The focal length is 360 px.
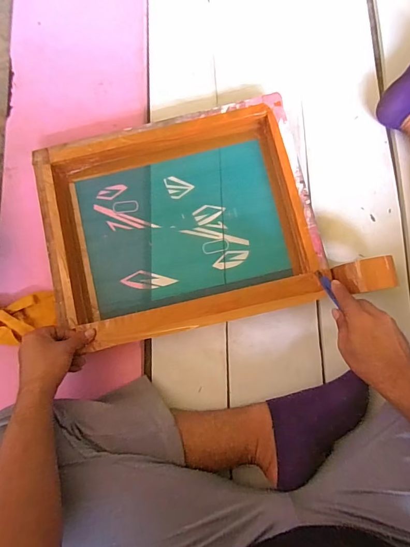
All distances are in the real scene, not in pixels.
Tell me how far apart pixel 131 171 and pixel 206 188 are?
14.2 centimetres

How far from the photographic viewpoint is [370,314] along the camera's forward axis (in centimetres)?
47.2

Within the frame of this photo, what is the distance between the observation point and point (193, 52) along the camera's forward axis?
2.270 ft

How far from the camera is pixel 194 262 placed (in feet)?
2.123

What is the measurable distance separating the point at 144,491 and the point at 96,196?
1.597 feet

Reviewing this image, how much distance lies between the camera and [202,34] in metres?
0.696

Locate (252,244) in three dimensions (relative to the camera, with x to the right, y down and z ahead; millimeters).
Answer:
(85, -52, 646)

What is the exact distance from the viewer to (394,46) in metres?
0.669

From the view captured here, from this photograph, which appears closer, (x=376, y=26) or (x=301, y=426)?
(x=301, y=426)

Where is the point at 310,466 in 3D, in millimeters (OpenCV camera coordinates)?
(153, 279, 521)

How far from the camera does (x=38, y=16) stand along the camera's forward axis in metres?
0.704

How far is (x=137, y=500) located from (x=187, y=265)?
14.28 inches

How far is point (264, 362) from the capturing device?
61.5 cm

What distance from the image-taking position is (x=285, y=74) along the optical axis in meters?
0.678

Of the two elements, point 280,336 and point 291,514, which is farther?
point 280,336

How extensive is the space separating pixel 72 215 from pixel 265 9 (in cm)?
54.5

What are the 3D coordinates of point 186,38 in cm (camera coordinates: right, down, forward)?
(-3.5, -45.4, 69.5)

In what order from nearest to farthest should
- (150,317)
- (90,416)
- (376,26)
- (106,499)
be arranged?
(106,499) < (90,416) < (150,317) < (376,26)

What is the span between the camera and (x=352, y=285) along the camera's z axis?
1.820 ft

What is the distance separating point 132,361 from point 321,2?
766mm

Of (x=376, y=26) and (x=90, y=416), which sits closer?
(x=90, y=416)

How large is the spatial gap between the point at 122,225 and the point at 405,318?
0.518 m

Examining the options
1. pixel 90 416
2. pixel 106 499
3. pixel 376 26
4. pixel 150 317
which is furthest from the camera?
pixel 376 26
